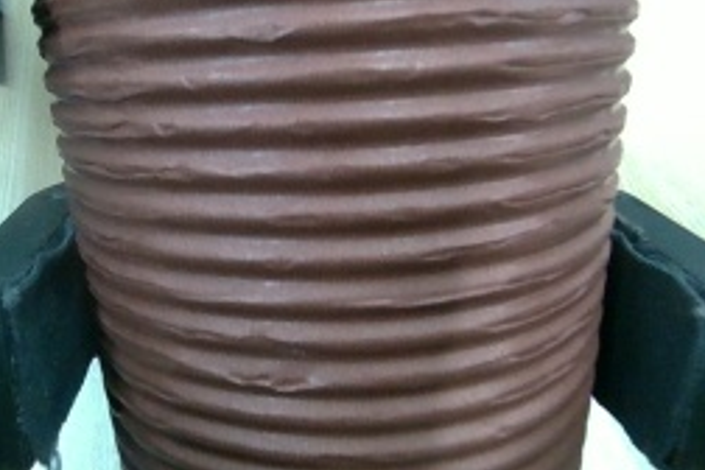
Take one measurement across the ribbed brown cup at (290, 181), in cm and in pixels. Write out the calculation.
Actual span ≈ 6.0 cm
Edges: (68, 181), (614, 181)
Span in the image = 614 - 68 = 546 px
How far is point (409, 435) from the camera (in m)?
0.06
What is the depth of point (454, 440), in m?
0.06
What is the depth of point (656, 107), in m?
0.23
